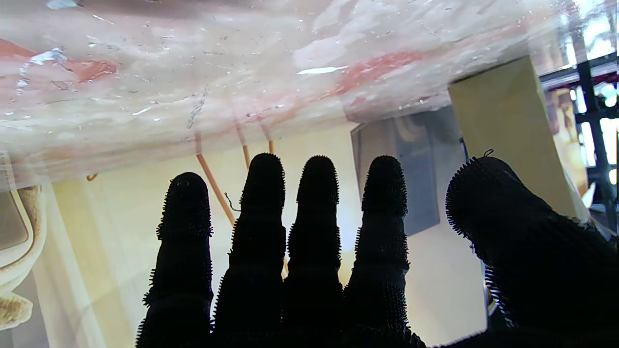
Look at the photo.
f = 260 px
front-most of the surface at (x=399, y=146), the surface at (x=84, y=35): the surface at (x=84, y=35)
camera-nearest of the surface at (x=516, y=125) and the surface at (x=416, y=164): the surface at (x=516, y=125)
range to the surface at (x=28, y=327): 36.4 cm
sensor-to-surface at (x=413, y=267) distance: 89.0 cm
estimated 3D distance, the surface at (x=28, y=327) to the surface at (x=216, y=264): 27.6 cm
the surface at (x=216, y=264) distance to camera: 53.7 cm
the surface at (x=516, y=125) ↔ the surface at (x=399, y=146) distance: 44.1 cm
